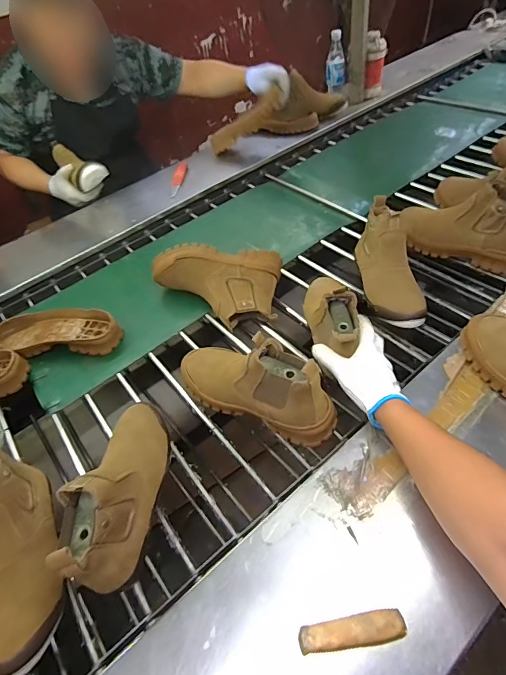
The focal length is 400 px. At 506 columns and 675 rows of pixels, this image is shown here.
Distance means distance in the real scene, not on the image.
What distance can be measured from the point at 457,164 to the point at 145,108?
184.3 cm

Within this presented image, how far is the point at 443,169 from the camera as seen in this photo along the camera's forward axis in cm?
114.2

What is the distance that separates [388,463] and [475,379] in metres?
0.202

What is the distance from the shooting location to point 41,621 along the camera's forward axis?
1.539 feet

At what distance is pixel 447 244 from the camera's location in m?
0.843

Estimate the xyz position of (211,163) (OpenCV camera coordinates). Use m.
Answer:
(-0.138, -0.574, 1.304)

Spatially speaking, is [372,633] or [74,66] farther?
[74,66]

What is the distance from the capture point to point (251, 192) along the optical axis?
115.9 cm

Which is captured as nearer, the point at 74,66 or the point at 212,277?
the point at 212,277

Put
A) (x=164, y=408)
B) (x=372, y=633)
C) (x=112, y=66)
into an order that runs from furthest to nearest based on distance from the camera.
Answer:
(x=112, y=66) > (x=164, y=408) > (x=372, y=633)

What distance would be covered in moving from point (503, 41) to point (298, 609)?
2300mm

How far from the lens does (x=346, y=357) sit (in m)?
0.613

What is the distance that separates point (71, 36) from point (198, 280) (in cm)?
82.5

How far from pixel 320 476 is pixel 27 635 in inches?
15.48

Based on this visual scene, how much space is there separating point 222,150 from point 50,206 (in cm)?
67.7

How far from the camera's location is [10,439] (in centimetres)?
69.3

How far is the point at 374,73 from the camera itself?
136.5 centimetres

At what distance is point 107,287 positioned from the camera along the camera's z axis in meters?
0.943

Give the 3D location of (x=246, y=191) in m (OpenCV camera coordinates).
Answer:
(-0.018, -0.431, 1.171)

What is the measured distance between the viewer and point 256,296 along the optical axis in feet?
2.622

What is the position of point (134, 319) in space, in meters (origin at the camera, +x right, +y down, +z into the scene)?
(-0.256, -0.039, 0.860)

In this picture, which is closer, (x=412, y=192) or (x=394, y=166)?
(x=412, y=192)

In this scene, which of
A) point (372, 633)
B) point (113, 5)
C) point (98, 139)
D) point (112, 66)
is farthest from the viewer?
point (113, 5)
